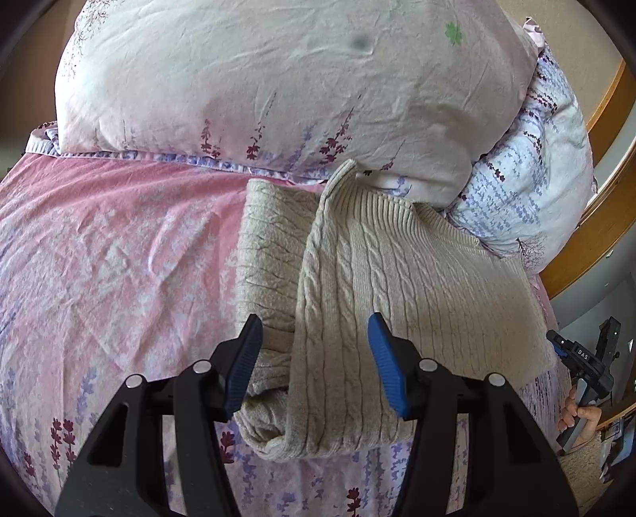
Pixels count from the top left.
(1) Which one's nearer, point column 479, row 384 or point column 251, row 331?
Solution: Point column 479, row 384.
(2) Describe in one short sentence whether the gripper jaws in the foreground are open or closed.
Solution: The gripper jaws are open.
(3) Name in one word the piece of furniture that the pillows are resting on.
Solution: Bed
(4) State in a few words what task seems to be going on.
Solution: Folding a knitted sweater
(5) Is it the case that point column 518, row 266 is closer to the camera than point column 223, row 72?
Solution: No.
(6) The pink floral bedsheet at column 119, row 238 and point column 266, row 431: which one is nearer to the camera?
Solution: Point column 266, row 431.
